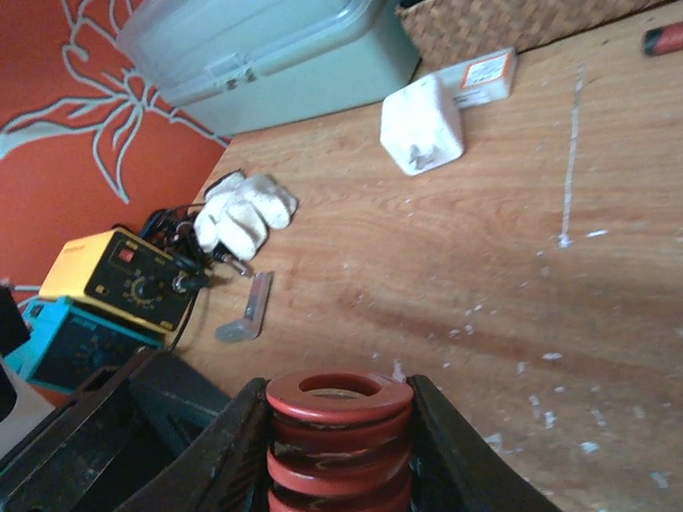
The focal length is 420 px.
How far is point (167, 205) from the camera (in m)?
0.698
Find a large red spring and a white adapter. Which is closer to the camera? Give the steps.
Large red spring: at (339, 450), depth ≈ 7.3 cm
White adapter: at (421, 133), depth ≈ 34.4 cm
Compare the depths: 7.3 < 34.4
Closer: large red spring
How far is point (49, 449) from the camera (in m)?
0.133
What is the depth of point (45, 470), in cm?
12.8
